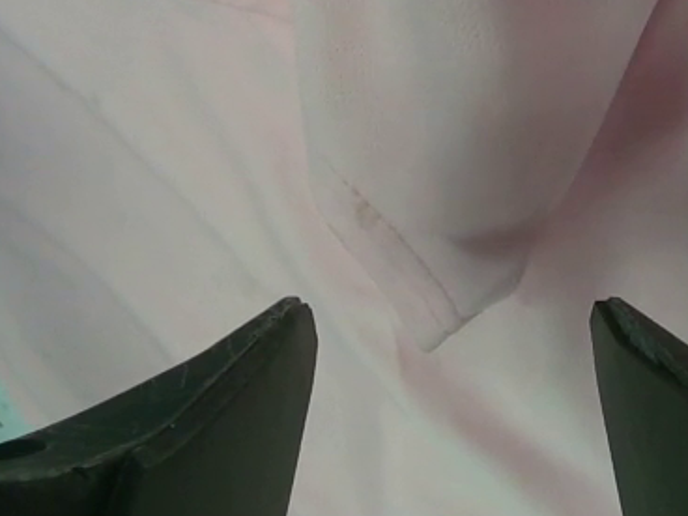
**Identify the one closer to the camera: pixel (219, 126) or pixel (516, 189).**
Pixel (516, 189) is closer to the camera.

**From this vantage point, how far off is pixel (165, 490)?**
Approximately 3.2in.

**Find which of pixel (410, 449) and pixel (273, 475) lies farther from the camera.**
The farther one is pixel (410, 449).

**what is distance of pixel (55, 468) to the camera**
That's 2.7in.

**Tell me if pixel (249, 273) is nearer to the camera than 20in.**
yes

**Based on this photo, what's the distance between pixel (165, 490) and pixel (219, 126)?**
I get 7.2in.

